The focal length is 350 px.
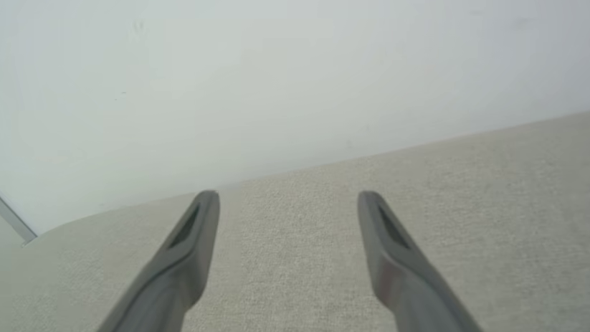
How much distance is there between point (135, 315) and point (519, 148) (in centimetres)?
38.3

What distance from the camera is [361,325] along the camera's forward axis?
0.776 feet

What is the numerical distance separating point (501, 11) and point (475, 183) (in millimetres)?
286

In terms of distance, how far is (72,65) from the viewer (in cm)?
67.0

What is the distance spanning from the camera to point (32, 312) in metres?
0.399

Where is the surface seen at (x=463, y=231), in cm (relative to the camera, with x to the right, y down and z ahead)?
(13.3, 5.2, 27.7)

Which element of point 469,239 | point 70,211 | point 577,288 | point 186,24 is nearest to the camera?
point 577,288

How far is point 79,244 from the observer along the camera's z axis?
20.81 inches

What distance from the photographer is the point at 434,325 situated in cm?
6.5

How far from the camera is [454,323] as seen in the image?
0.209ft

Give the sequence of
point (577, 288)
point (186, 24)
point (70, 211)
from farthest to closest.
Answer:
point (70, 211) > point (186, 24) > point (577, 288)

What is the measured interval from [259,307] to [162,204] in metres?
0.334

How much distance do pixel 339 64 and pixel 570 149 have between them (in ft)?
1.082

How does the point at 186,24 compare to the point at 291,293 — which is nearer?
the point at 291,293

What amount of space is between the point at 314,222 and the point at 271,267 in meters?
0.066

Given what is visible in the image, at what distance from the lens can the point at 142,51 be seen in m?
0.620

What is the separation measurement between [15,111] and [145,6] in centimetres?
45.2

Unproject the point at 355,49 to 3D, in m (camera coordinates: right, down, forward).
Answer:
(0.091, -0.177, 0.539)

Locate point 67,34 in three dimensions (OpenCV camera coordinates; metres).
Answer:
(-0.420, -0.245, 0.636)

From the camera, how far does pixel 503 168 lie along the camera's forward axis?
1.085 feet

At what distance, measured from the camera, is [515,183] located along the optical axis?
30.5cm

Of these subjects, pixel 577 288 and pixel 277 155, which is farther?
pixel 277 155

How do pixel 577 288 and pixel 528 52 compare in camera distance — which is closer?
pixel 577 288
